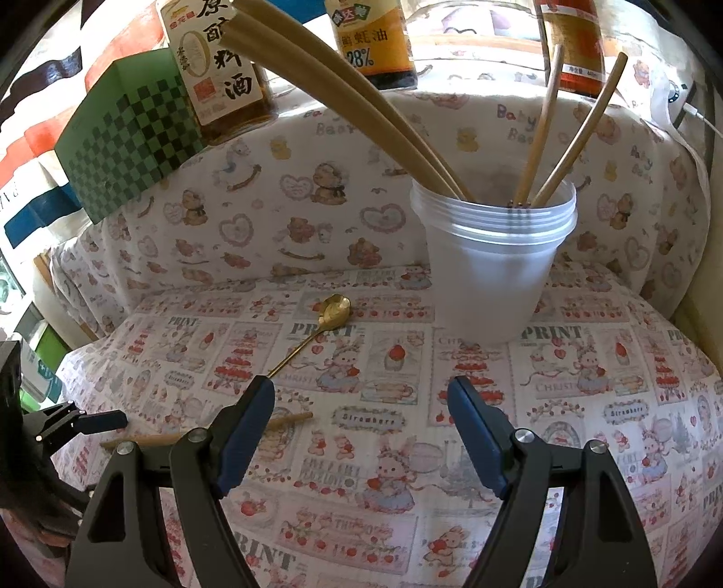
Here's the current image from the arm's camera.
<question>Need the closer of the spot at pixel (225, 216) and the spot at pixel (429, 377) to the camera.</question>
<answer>The spot at pixel (429, 377).</answer>
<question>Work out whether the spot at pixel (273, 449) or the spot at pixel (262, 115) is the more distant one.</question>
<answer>The spot at pixel (262, 115).</answer>
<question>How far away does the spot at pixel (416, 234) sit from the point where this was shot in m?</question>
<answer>0.218m.</answer>
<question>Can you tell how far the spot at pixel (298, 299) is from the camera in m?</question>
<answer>0.245m.</answer>
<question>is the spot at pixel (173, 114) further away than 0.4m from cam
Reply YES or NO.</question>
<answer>NO.</answer>
